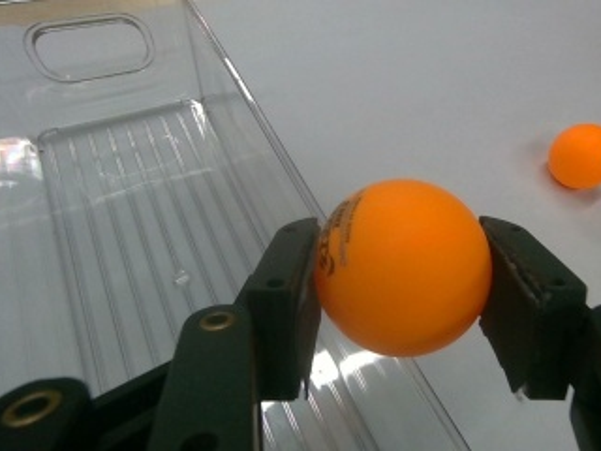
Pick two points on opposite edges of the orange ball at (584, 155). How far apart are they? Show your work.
Physical size: about 3.7 cm
Edges: (584, 124), (584, 186)
Size in pixels = 186 - 124 = 62 px
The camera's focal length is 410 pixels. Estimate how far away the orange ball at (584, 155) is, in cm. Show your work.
Depth = focal length * physical size / size in pixels = 410 * 3.7 / 62 = 24.5 cm
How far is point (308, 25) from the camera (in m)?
0.328
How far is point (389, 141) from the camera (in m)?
0.265
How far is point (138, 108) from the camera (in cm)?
25.0
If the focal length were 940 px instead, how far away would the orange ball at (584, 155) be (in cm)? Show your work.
Depth = focal length * physical size / size in pixels = 940 * 3.7 / 62 = 56.1 cm
